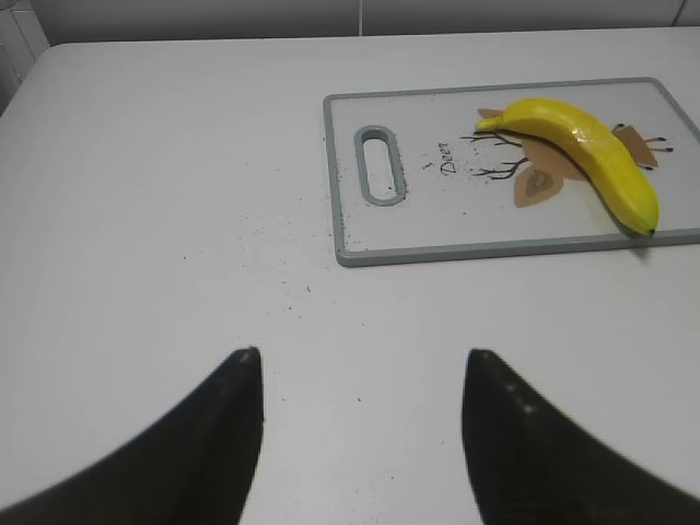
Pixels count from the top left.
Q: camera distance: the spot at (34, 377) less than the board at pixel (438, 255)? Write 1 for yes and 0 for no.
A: 1
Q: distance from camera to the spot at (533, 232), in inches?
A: Close to 17.6 inches.
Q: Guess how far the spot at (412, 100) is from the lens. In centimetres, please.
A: About 56.6 centimetres from the camera.
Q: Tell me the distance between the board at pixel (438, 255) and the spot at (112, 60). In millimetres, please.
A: Best guess: 452 millimetres.
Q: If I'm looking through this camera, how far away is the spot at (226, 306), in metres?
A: Close to 0.408 metres.
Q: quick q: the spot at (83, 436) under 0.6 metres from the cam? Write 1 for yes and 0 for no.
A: 1
